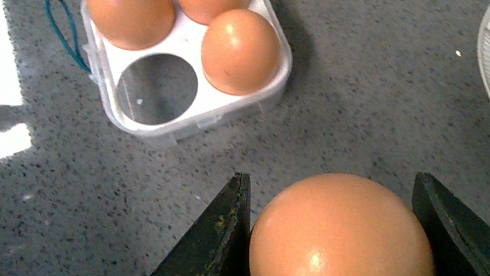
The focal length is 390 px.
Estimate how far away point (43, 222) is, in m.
0.211
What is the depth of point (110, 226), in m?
0.211
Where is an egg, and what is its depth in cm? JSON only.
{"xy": [342, 256], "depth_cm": 7.2}
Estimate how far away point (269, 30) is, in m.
0.197
